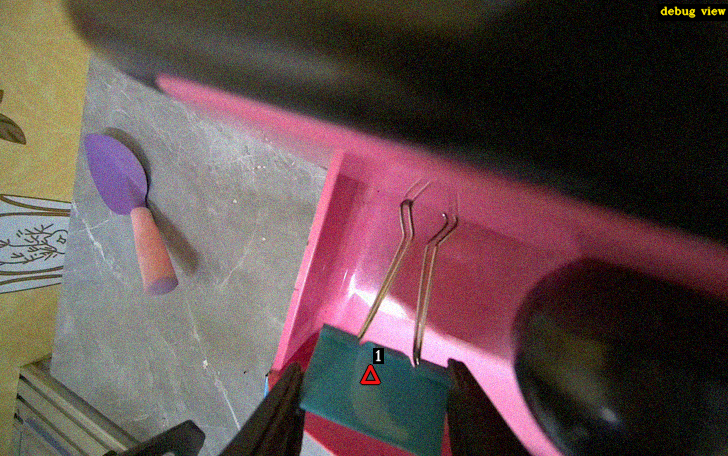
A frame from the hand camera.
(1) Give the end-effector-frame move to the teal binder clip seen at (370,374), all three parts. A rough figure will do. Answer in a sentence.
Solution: The fingertips will meet the teal binder clip seen at (370,374) after a gripper-frame move of 0 cm to the left, 1 cm up and 1 cm back.
